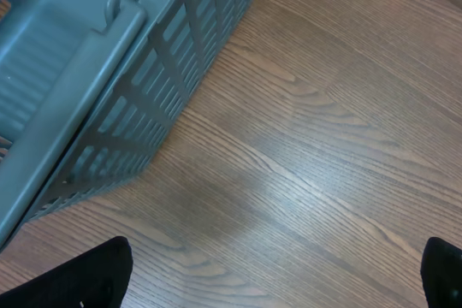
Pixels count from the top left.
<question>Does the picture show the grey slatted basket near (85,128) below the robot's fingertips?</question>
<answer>no</answer>
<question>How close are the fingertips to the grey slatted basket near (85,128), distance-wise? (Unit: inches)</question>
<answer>4.7</answer>
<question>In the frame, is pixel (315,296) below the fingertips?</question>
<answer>yes</answer>
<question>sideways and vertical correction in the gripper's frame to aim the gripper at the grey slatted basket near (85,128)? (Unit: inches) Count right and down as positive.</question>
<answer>-3.8, -0.8</answer>
